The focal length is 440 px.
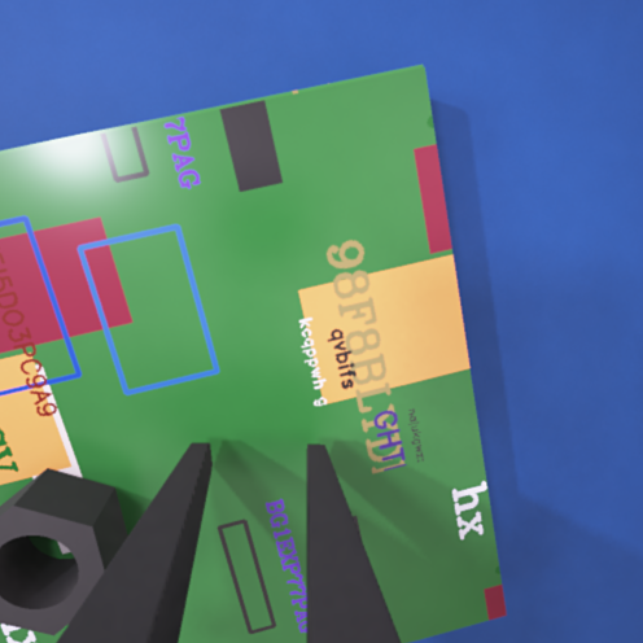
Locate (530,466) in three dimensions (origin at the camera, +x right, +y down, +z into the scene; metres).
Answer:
(0.075, 0.052, 0.162)

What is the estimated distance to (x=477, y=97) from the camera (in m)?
0.133

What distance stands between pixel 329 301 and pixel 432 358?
3.4 cm

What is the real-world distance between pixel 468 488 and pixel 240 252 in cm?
9.8

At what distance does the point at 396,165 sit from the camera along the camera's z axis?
0.114 meters

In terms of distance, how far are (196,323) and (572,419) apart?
13.5cm

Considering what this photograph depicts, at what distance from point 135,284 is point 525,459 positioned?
0.471 feet

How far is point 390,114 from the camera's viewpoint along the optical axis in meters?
0.111

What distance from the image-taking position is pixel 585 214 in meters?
0.145

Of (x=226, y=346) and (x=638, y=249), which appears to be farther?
(x=638, y=249)

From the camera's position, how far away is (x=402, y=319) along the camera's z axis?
12.3 cm

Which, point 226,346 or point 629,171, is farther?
point 629,171

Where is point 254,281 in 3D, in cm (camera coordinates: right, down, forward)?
(-1.8, -1.0, 11.5)

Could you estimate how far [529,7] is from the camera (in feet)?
0.425

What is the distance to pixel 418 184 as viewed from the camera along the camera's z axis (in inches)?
4.56

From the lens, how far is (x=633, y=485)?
17.0 centimetres

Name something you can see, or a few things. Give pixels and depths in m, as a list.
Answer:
- book [230, 341]: 0.118 m
- nut [31, 573]: 0.116 m

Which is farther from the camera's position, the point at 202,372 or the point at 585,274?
the point at 585,274
